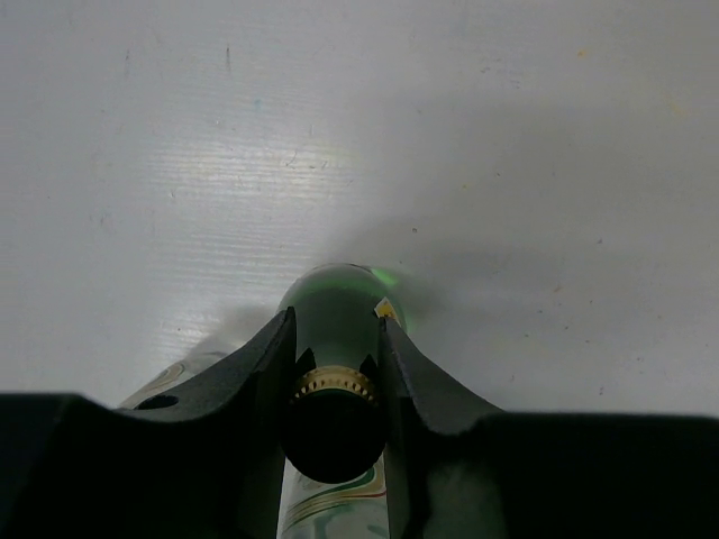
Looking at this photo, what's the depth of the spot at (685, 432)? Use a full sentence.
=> From the viewpoint of this photo, the spot at (685, 432) is 32 mm away.
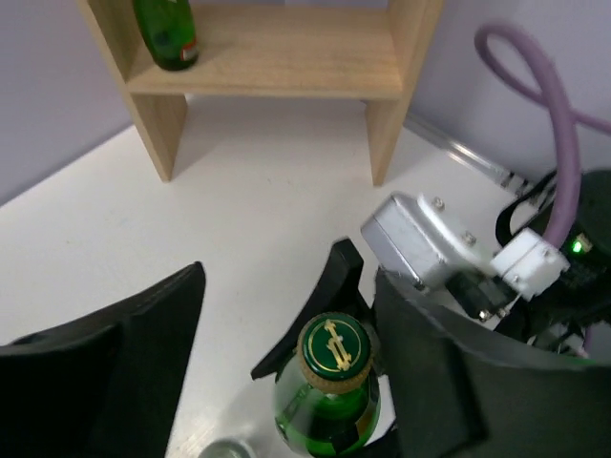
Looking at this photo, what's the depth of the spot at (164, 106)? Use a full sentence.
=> From the viewpoint of this photo, the spot at (164, 106) is 635 mm away.
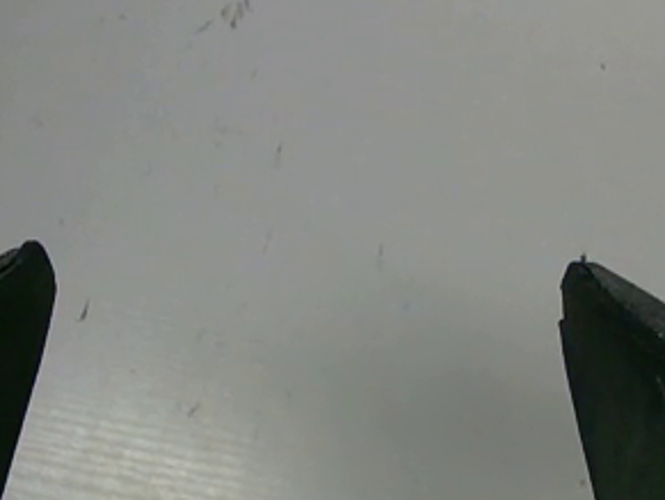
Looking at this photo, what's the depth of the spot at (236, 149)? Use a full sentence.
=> From the viewpoint of this photo, the spot at (236, 149) is 531 mm away.
